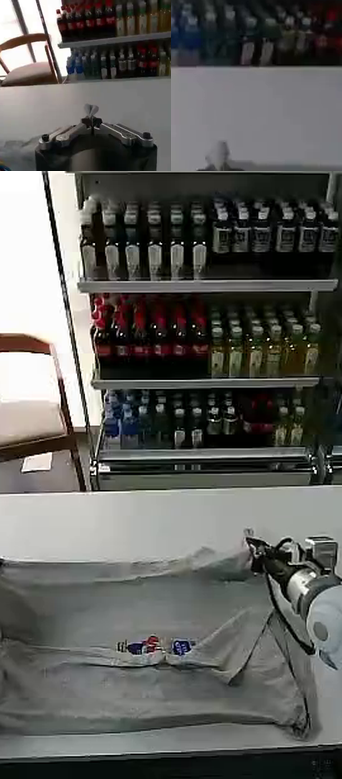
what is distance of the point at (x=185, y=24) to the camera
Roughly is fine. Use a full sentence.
The point at (x=185, y=24) has a depth from the camera of 124 centimeters.
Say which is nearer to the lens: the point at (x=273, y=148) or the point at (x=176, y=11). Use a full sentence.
Between the point at (x=176, y=11) and the point at (x=273, y=148), the nearer to the camera turns out to be the point at (x=273, y=148).
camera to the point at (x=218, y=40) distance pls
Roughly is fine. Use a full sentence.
Measured from the camera, the point at (x=218, y=40) is 128 centimeters away.
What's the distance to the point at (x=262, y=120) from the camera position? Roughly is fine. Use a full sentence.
In this image, the depth of the point at (x=262, y=120) is roughly 44 centimeters.
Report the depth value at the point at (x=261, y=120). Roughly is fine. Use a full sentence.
The point at (x=261, y=120) lies at roughly 44 centimeters from the camera.
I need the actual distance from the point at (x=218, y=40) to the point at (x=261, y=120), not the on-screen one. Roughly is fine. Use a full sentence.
From the point at (x=218, y=40) to the point at (x=261, y=120) it is 88 centimeters.
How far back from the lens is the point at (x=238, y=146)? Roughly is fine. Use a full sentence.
In camera coordinates, the point at (x=238, y=146) has a depth of 39 centimeters.
